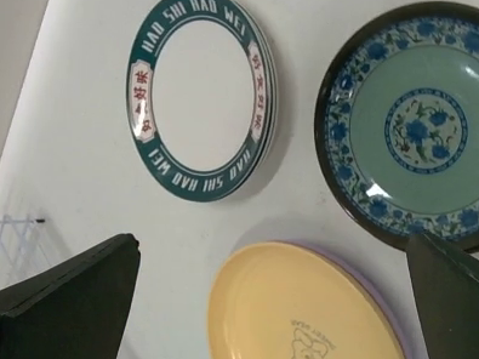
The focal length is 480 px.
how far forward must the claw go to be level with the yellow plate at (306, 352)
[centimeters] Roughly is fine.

6

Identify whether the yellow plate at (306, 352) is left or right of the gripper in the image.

right

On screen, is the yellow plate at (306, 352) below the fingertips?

yes

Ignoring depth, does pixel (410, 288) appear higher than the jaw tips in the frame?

no

